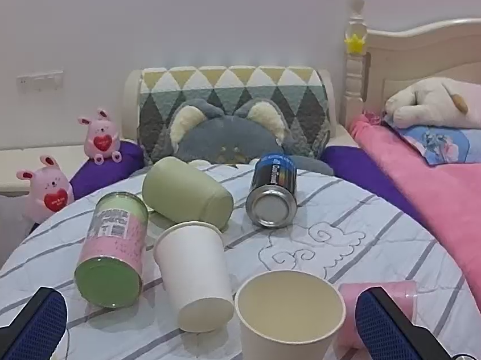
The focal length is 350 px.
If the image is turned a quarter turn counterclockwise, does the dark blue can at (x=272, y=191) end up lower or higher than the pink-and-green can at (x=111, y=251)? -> higher
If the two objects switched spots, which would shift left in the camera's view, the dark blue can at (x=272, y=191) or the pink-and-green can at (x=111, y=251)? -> the dark blue can
